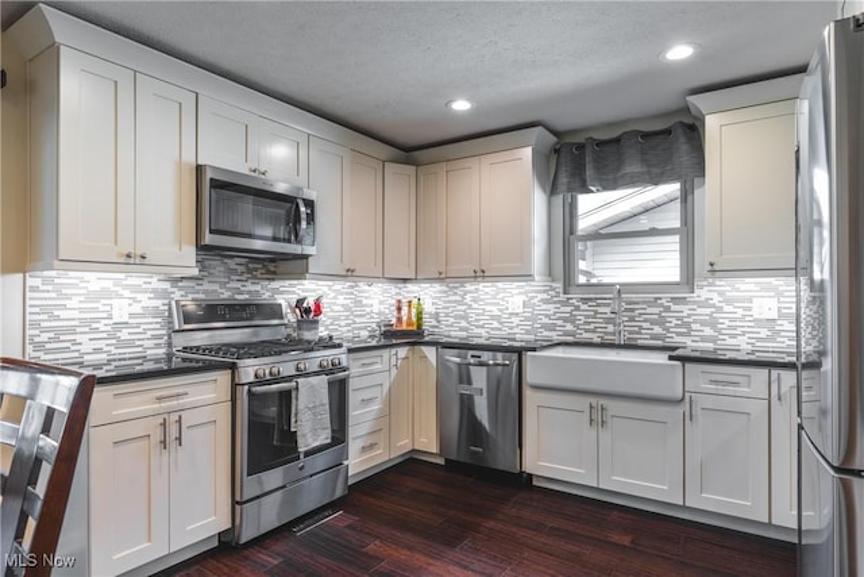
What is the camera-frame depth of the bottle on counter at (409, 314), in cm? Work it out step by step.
Opposite edges: (409, 298), (409, 329)
Real span across the line of sight ≈ 26.5 cm
Span in the image = 329 − 298 = 31 px
Focal length ≈ 490 px
Distance = focal length × real span / span in the image = 490 × 26.5 / 31 = 418.9 cm
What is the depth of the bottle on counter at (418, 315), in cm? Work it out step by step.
Opposite edges: (419, 297), (418, 329)
Real span across the line of sight ≈ 27.5 cm
Span in the image = √((419 − 418)² + (329 − 297)²) = 32 px
Distance = focal length × real span / span in the image = 490 × 27.5 / 32 = 421.1 cm
